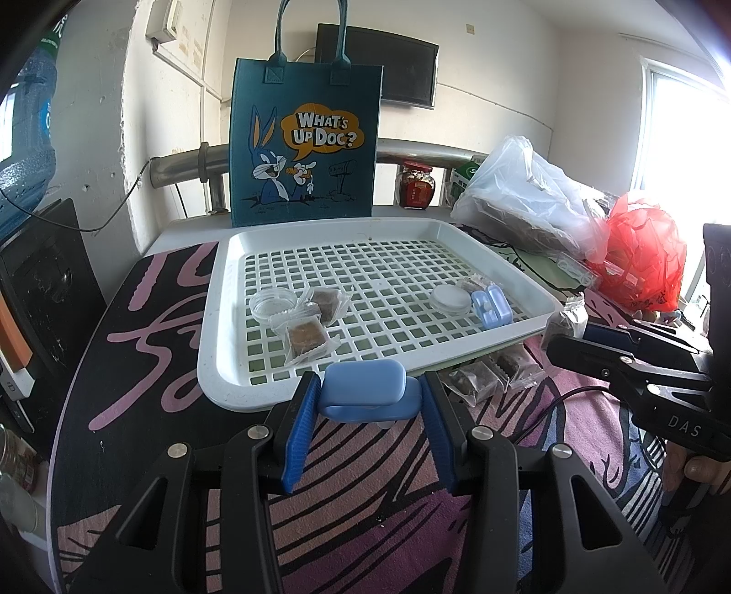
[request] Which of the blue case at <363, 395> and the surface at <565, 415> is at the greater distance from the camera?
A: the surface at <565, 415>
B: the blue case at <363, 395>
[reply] A
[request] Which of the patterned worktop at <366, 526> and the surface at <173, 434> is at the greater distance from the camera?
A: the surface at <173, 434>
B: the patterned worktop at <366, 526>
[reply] A
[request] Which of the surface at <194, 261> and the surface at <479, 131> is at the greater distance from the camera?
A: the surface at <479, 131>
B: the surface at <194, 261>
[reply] A
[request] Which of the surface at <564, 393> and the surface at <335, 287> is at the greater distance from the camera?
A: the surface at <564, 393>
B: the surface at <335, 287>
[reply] B
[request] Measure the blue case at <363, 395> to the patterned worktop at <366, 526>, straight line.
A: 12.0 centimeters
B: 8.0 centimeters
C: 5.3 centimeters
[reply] B
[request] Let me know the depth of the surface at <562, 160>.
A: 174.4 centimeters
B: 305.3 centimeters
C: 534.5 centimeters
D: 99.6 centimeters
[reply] A
